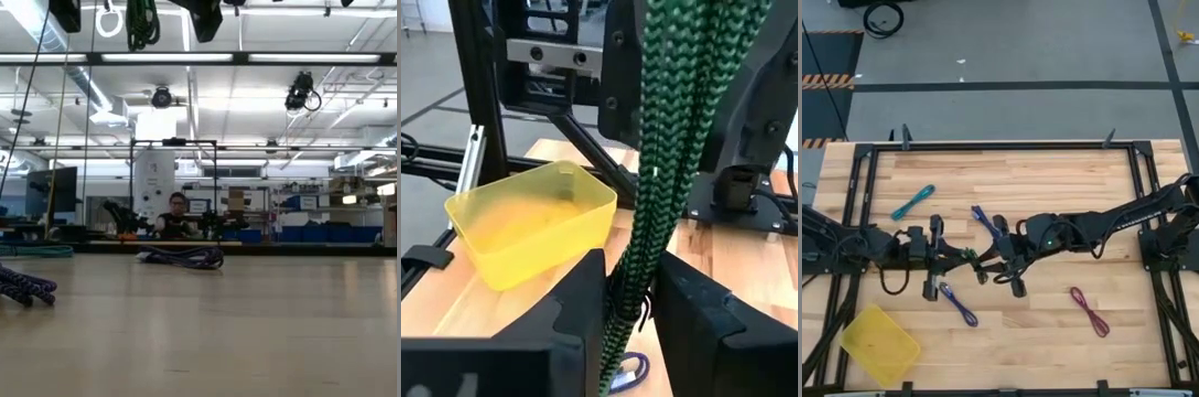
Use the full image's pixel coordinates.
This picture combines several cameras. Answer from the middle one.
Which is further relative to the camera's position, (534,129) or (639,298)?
(534,129)

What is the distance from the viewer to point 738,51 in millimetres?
70

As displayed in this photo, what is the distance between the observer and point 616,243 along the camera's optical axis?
472 millimetres

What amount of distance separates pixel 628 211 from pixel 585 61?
14.93 inches

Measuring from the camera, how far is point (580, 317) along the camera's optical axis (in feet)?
0.210

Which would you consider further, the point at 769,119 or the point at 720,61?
the point at 769,119

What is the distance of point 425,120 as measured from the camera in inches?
108.45

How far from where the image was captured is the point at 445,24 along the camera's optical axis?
4.720 metres

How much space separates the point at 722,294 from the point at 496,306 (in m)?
0.356

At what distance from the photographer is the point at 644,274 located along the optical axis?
0.093m

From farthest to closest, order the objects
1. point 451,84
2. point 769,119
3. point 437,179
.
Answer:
point 451,84 > point 437,179 > point 769,119

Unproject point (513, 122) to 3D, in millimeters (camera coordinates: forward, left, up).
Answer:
(2661, 641, 574)

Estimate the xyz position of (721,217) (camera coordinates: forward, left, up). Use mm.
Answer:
(490, -168, -27)

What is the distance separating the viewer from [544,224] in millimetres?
499

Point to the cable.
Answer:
[671, 143]

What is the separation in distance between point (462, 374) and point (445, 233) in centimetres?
48.3

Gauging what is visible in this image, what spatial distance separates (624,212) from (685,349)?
1.472ft

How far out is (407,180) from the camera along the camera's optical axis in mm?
2005
